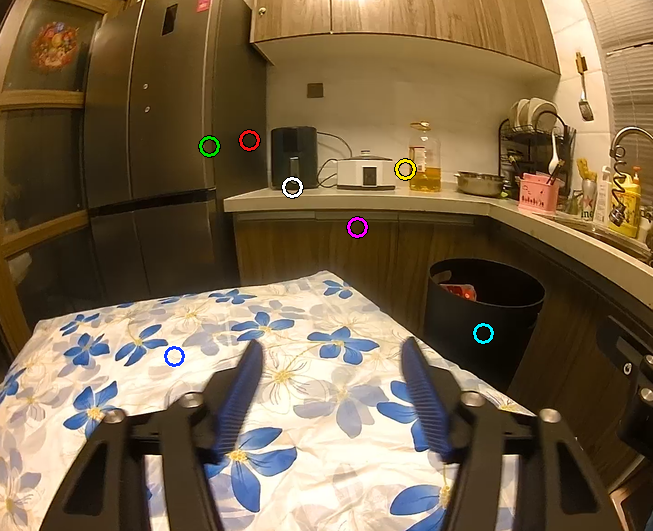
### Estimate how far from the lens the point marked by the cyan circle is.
36 centimetres

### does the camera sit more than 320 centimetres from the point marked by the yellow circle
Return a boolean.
false

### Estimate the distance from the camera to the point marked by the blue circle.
34 centimetres

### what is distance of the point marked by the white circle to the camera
122 centimetres

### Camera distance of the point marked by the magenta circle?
99 centimetres

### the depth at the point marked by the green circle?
84 centimetres

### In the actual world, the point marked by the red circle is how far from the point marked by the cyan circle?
122 centimetres

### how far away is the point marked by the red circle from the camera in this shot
119 centimetres

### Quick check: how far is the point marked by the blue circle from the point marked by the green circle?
75 centimetres

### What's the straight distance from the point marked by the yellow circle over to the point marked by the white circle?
62 centimetres

